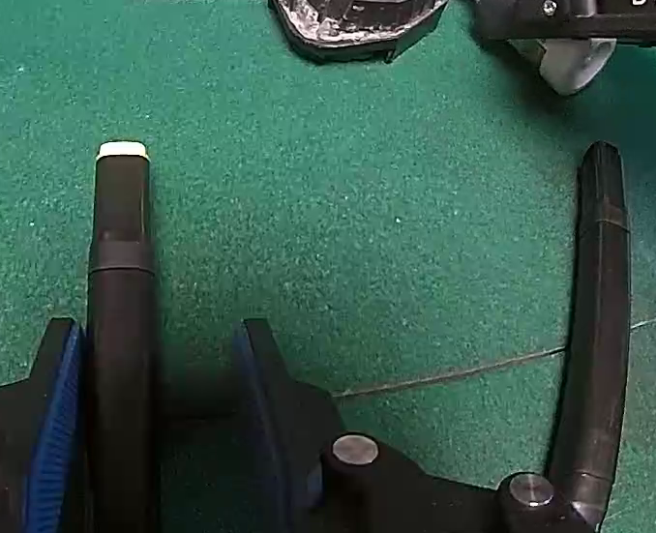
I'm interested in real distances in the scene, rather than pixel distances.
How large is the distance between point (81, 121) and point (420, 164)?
0.098 m

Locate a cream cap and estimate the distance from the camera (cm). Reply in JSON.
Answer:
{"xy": [123, 151], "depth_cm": 14.5}

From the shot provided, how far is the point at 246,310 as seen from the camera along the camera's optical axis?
0.447 ft

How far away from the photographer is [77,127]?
0.492 feet

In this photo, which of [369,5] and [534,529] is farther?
[369,5]

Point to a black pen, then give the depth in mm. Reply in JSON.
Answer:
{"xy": [598, 322], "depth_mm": 146}

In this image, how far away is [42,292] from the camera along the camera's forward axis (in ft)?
0.410

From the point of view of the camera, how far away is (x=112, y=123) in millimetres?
153

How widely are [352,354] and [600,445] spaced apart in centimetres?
6.7

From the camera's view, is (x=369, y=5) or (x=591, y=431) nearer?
(x=591, y=431)

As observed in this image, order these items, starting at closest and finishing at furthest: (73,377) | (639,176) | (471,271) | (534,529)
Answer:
(534,529), (73,377), (471,271), (639,176)

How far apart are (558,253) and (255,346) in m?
0.103

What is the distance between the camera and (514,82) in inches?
8.11

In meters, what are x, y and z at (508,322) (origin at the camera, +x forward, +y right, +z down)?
(0.153, 0.048, 0.015)

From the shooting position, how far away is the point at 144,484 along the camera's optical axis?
0.104 m

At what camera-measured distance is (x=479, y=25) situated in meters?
0.205

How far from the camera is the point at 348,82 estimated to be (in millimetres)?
183

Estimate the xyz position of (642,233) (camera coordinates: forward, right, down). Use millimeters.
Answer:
(184, 109, -7)

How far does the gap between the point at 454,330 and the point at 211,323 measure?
0.060m
